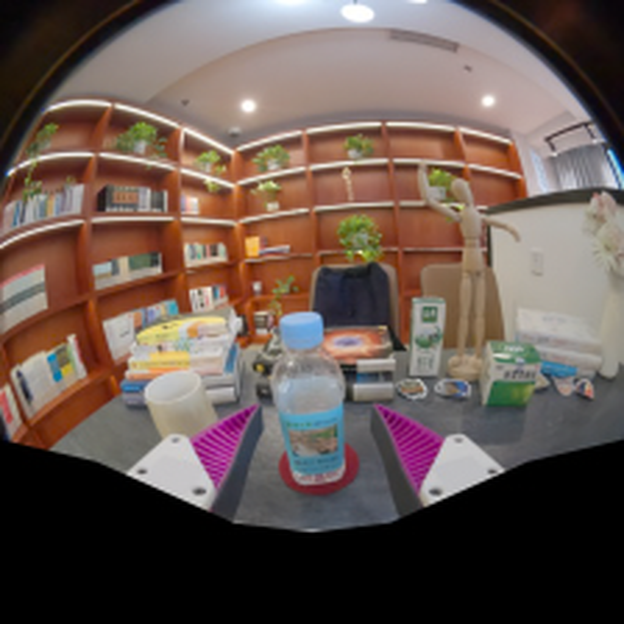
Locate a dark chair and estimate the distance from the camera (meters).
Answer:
[355,293], 0.967 meters

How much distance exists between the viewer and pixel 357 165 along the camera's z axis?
2.00 meters

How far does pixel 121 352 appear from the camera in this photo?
3.706 ft

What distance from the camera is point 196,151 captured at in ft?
6.24

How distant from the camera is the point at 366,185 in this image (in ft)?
6.91

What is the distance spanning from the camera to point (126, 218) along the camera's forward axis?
1104 mm

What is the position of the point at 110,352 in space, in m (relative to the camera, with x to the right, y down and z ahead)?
(-1.177, 0.242, 1.009)

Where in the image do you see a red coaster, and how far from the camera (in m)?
(352,466), 0.219 m

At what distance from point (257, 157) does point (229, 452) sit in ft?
8.76

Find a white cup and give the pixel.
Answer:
[179, 405]

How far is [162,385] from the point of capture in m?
0.26

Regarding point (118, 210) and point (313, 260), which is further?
point (313, 260)

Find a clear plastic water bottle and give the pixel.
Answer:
[310,399]

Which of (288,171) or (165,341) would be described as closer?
(165,341)

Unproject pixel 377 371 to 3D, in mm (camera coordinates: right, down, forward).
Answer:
(99, 95, 362)

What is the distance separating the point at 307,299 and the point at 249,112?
2081 mm

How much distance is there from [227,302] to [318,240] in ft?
3.75

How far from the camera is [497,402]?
25.3 centimetres

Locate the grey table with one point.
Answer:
[544,433]

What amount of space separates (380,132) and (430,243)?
128.1cm

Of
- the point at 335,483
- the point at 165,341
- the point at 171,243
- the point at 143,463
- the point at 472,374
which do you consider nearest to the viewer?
the point at 143,463

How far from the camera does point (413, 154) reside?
192.8cm
